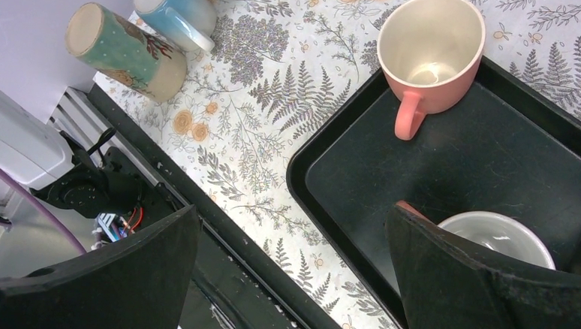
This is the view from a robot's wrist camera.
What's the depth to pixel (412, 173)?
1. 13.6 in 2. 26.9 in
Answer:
1
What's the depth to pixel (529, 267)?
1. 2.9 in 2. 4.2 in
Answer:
1
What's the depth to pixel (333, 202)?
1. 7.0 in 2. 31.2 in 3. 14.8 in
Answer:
3
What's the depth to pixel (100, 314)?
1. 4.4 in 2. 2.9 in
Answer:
2
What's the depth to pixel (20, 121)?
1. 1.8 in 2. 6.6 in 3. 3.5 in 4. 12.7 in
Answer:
4
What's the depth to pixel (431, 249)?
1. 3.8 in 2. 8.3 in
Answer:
1
